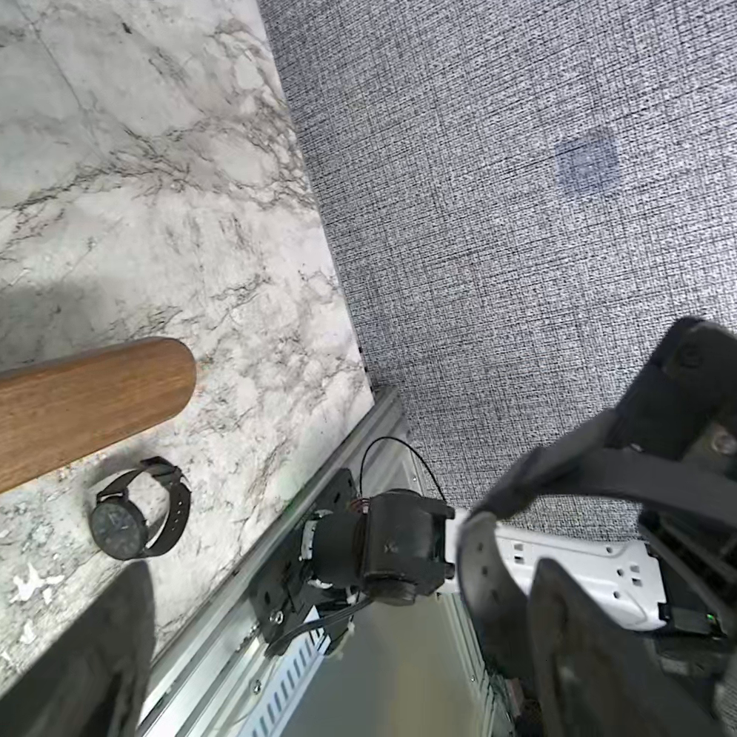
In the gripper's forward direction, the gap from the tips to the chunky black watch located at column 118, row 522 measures 16.3 centimetres.
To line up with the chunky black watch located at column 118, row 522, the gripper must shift left.
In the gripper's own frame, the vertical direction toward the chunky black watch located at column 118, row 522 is down.
